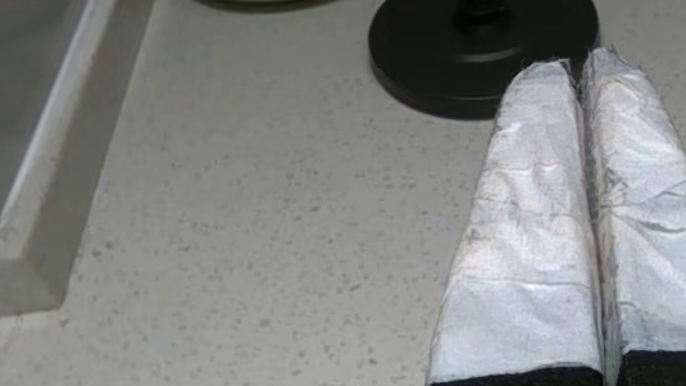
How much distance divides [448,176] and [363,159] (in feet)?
0.158

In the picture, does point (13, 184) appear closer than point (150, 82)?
Yes

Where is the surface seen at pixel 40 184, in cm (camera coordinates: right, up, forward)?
(-14.3, 0.6, 44.3)

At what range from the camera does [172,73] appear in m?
0.541

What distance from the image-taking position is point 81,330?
0.422 metres

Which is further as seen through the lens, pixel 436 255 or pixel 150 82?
pixel 150 82

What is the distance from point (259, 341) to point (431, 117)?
158 millimetres

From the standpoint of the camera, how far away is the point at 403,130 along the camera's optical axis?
1.528ft

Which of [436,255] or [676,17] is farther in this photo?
[676,17]

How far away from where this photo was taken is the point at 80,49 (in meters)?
0.513

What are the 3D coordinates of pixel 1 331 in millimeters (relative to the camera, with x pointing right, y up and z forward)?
(-156, -64, 435)

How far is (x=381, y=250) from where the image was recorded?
0.412m

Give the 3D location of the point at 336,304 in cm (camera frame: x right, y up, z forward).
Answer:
(0.0, -5.1, 39.5)

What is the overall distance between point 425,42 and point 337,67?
0.186 ft

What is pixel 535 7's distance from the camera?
0.499 metres

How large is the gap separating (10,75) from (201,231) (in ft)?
0.400

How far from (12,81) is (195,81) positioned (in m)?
0.110

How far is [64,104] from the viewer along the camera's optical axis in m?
0.482

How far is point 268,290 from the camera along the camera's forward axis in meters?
0.409

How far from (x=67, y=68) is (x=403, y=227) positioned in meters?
0.219

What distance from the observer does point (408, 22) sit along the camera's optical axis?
0.509 m
